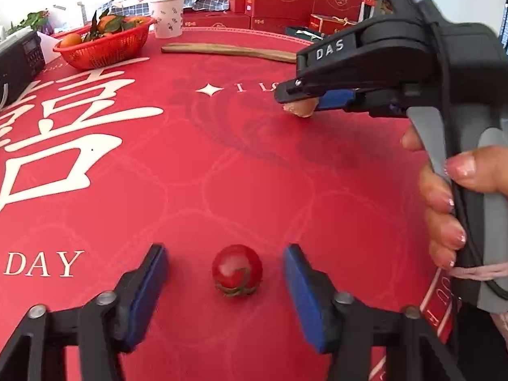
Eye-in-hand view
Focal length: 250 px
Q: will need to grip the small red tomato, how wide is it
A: 22 mm
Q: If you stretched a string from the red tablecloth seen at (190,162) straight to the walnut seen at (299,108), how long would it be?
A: 100 mm
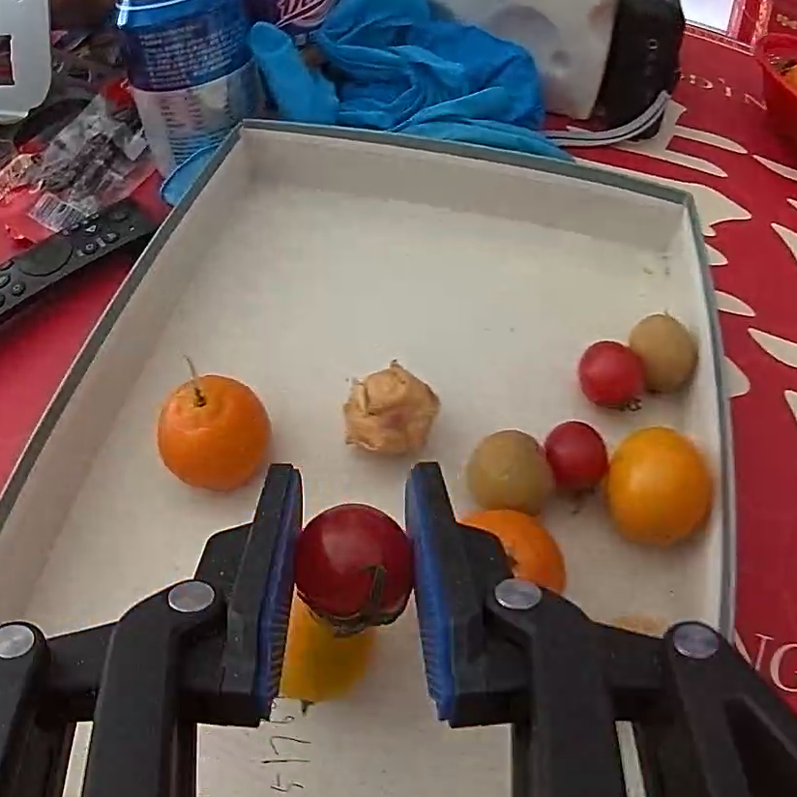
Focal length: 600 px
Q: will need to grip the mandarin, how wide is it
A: 36 mm
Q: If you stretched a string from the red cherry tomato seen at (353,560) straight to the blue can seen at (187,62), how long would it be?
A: 222 mm
